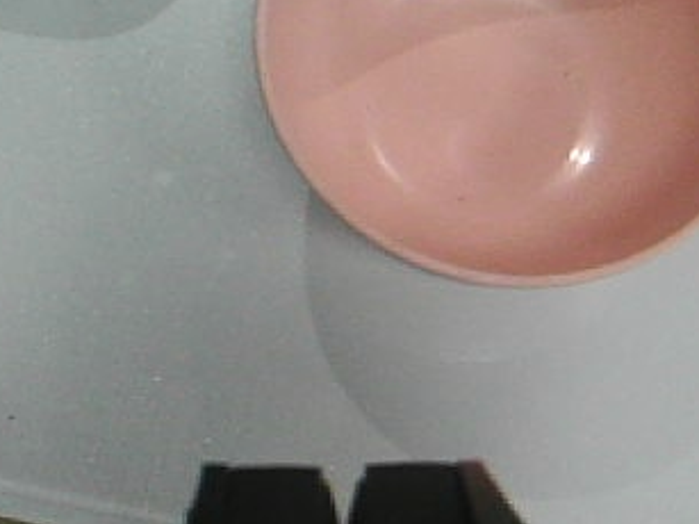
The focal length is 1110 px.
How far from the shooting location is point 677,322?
32.7 cm

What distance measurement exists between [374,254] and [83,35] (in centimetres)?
11.5

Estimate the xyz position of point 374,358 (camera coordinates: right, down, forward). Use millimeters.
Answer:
(7, 28, 323)

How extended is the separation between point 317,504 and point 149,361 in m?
0.23

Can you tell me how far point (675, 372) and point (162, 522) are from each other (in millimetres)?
151

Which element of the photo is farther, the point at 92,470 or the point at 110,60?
the point at 110,60

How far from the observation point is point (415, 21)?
13.27 inches

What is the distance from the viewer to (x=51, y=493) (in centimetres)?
31.2

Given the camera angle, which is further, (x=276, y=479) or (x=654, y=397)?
(x=654, y=397)

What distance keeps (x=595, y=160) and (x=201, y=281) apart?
0.396 ft

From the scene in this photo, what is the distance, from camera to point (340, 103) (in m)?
0.32

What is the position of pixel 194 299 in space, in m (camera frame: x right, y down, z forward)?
(-0.046, 0.011, 0.327)

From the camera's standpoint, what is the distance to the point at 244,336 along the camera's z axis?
0.32 metres

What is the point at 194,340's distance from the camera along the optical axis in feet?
1.06

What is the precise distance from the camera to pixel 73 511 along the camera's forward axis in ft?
1.02

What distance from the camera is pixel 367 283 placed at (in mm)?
329

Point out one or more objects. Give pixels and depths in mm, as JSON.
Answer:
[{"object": "pink bowl", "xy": [524, 42], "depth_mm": 333}]

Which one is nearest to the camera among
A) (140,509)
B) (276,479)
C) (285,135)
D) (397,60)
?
(276,479)
